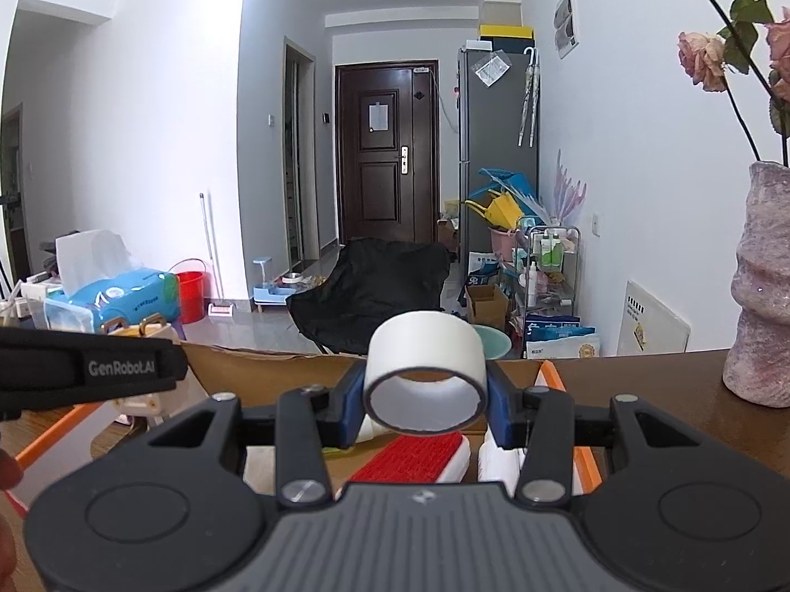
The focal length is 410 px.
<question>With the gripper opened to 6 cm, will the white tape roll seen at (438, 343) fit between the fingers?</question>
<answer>Yep.</answer>
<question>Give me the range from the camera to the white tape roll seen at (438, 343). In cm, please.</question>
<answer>About 12.0 cm.</answer>
